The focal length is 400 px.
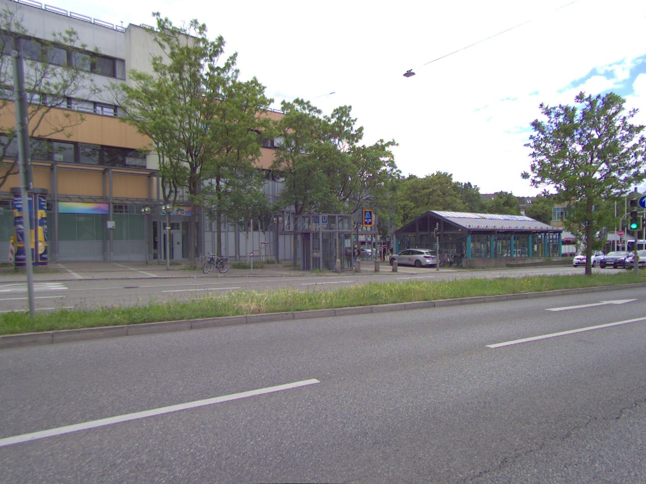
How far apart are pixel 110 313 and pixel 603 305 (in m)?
11.1

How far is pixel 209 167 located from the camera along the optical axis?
27.8 meters

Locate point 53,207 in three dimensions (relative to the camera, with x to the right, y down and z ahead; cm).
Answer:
(-1783, -216, 2527)

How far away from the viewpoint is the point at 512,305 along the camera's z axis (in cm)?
988

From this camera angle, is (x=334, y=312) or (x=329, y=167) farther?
(x=329, y=167)

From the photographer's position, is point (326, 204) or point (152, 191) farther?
point (152, 191)

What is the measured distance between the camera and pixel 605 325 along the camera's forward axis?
25.3 feet

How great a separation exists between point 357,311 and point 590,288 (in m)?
10.3

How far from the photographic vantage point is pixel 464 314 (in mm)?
8418

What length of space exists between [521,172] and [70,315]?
1698 cm

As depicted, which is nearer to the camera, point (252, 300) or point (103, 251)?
point (252, 300)

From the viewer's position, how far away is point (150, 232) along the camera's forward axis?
31.8 meters

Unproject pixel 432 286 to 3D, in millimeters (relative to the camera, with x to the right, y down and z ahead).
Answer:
(2891, 1143, 10712)

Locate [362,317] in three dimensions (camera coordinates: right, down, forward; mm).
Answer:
(762, 1415, 7796)

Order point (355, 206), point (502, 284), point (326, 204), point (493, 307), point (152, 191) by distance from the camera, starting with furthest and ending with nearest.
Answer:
point (355, 206) → point (152, 191) → point (326, 204) → point (502, 284) → point (493, 307)

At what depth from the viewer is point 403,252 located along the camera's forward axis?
110ft

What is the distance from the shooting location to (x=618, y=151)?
15.2 metres

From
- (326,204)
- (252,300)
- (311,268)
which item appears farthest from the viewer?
(326,204)

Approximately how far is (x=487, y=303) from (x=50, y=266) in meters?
21.8

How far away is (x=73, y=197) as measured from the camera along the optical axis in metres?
28.2

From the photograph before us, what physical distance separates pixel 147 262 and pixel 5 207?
8957 millimetres

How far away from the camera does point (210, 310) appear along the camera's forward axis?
7.05m

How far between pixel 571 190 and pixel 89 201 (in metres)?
28.0
